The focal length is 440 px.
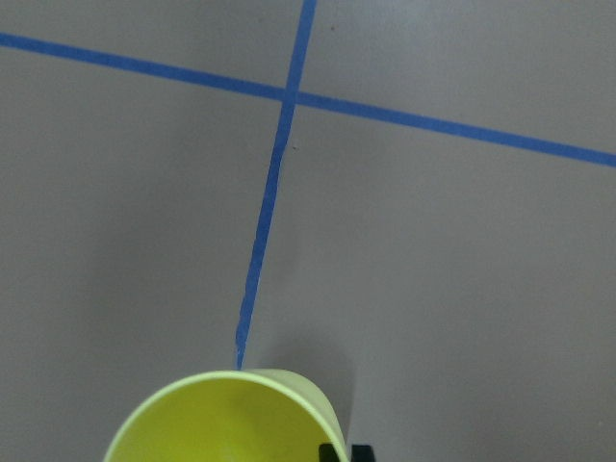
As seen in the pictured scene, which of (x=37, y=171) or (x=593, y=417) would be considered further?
(x=593, y=417)

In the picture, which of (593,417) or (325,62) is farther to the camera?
(593,417)

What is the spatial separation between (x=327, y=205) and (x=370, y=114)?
7.8cm

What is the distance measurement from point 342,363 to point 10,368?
0.863ft

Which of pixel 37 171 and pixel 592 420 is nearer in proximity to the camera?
pixel 37 171

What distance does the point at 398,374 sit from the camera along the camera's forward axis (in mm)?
358

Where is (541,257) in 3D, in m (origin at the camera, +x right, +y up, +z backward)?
(0.187, -0.022, -0.355)

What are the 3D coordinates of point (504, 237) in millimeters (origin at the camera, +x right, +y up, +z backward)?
(156, -6, -353)

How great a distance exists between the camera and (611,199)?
354 millimetres

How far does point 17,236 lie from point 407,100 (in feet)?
1.05

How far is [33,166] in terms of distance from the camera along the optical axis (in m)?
0.34

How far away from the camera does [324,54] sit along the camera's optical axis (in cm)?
34.0

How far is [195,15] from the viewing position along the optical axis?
335mm

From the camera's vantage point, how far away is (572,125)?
348mm

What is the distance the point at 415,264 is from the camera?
1.157 feet

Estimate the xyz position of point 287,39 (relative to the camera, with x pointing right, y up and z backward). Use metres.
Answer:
(-0.016, 0.144, -0.338)

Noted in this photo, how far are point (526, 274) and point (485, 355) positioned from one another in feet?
0.24

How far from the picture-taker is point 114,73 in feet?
1.10

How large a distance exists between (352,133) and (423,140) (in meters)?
0.06

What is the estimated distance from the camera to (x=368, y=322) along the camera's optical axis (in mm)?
355

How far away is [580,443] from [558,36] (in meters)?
0.33
